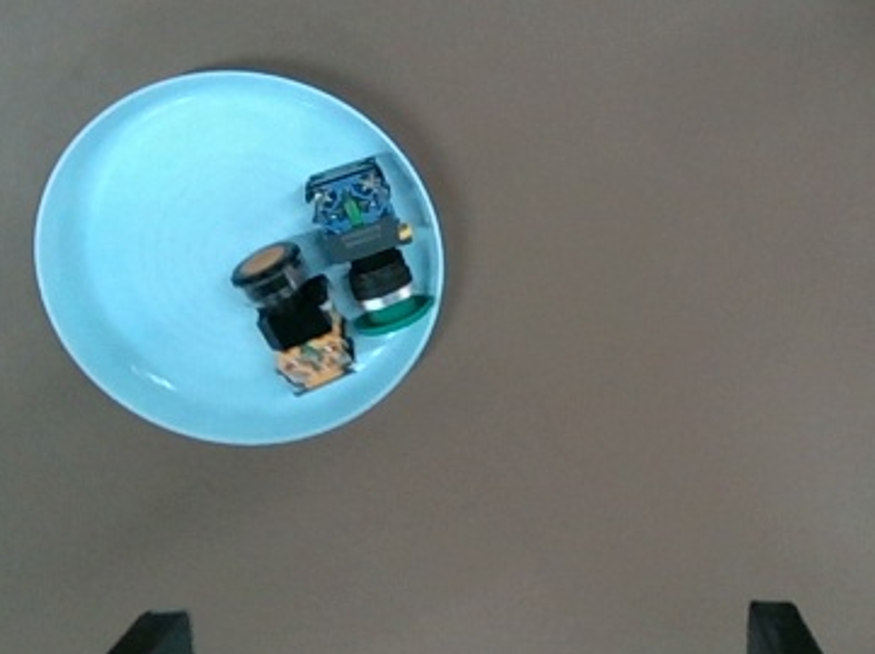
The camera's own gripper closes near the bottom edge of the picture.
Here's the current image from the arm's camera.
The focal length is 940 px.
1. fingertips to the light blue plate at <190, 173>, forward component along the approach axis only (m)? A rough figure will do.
0.28 m
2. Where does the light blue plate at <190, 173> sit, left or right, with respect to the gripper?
Left
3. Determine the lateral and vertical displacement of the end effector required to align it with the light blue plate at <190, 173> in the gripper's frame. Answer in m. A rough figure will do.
0.15 m left, 0.08 m up
